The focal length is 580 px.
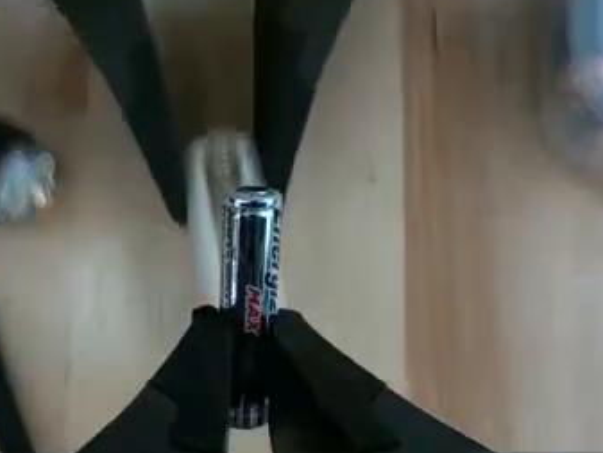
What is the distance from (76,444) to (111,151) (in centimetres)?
8.4

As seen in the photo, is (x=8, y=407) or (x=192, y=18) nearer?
(x=8, y=407)

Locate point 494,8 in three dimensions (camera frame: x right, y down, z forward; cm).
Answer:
(5.9, -6.8, 19.5)

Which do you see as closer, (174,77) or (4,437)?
(4,437)

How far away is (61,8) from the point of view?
121 mm

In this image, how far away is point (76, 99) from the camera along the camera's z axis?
0.170 metres

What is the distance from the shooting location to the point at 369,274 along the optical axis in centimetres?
17.1

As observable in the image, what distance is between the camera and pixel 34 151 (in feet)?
0.495

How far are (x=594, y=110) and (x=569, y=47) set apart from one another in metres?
0.018

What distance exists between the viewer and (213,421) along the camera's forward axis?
0.212 ft

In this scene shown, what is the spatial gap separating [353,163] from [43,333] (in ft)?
0.335

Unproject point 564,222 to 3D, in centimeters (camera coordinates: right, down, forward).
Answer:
(7.5, -0.1, 18.3)

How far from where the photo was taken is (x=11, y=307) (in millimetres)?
155

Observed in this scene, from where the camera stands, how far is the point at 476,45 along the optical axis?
0.628 ft

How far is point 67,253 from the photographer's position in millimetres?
160

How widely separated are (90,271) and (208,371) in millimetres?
95

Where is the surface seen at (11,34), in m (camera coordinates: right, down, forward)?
(-0.090, -0.060, 0.171)

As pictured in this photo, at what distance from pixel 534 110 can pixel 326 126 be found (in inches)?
2.48

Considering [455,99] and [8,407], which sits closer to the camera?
[8,407]

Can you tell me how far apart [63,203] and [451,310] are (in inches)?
4.55

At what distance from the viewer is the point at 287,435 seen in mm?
82
